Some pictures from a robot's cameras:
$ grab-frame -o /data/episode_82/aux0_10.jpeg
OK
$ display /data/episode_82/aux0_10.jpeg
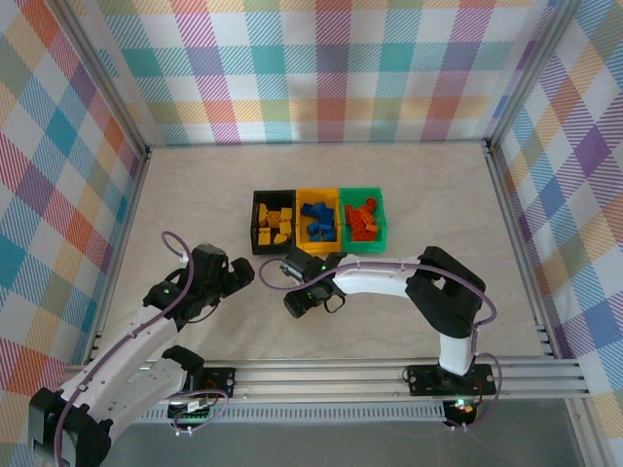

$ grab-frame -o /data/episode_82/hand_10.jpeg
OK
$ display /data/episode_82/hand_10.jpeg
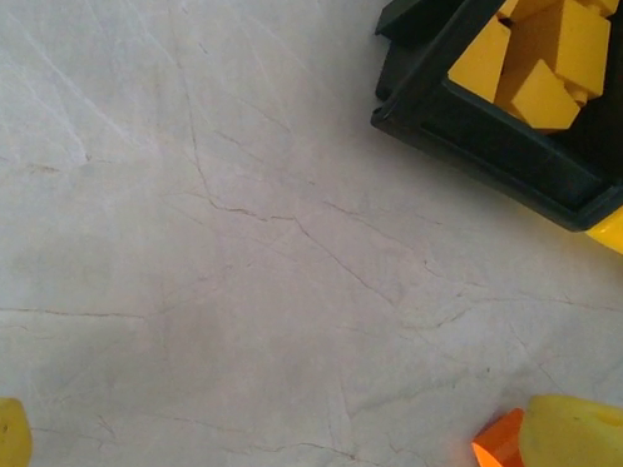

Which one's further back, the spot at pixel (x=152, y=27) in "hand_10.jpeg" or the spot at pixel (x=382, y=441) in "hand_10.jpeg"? the spot at pixel (x=382, y=441) in "hand_10.jpeg"
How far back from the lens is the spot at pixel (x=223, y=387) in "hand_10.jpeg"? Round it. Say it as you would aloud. eighteen centimetres
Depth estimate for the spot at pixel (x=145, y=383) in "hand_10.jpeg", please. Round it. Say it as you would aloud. seventeen centimetres
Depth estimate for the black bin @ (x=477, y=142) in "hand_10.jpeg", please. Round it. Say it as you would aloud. twenty centimetres
